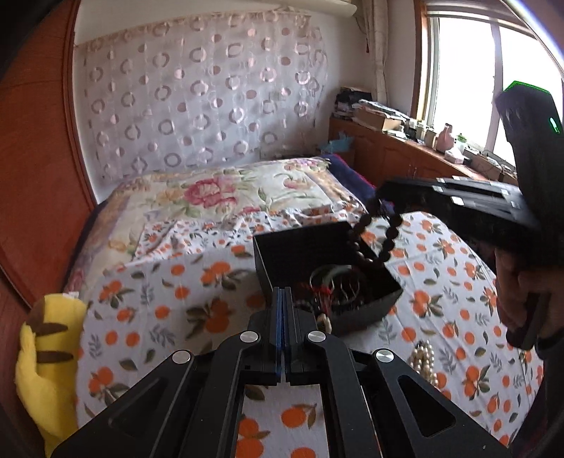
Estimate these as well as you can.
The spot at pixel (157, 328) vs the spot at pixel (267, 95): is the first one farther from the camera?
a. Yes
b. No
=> b
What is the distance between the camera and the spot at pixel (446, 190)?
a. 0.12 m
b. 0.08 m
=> a
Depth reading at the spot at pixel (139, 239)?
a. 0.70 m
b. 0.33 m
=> a
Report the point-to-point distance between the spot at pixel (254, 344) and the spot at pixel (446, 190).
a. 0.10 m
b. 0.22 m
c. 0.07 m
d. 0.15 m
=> d
